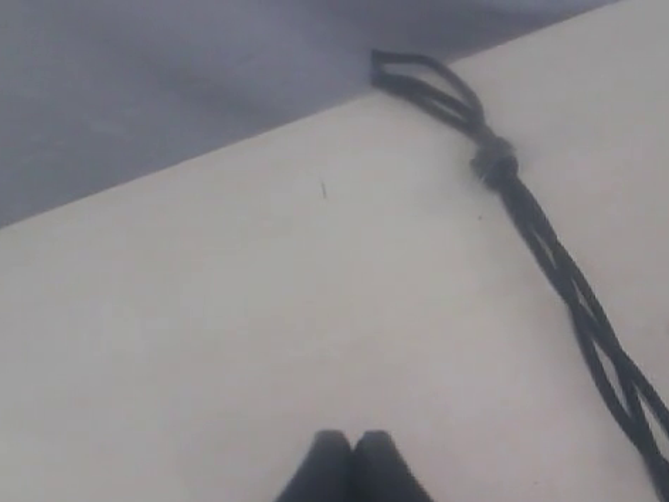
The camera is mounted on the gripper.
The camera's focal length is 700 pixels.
To grasp the knot, what opening width is needed?
3.4cm
From where this photo was taken, how far away is the knot?
50.5cm
